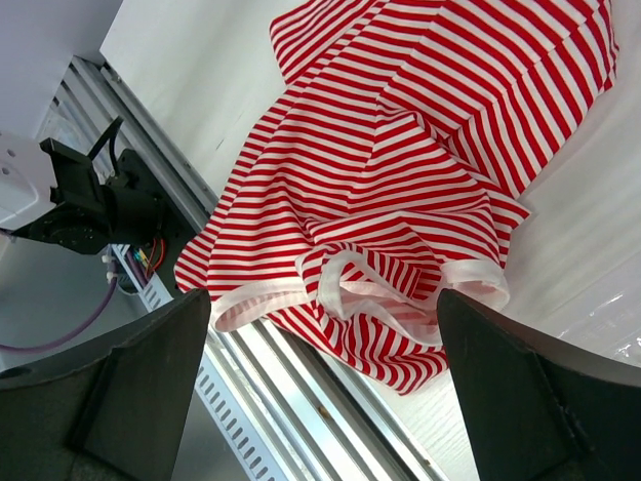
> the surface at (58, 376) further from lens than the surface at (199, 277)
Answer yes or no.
No.
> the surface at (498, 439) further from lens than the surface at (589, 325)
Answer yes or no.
No.
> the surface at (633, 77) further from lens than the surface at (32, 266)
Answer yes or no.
No.
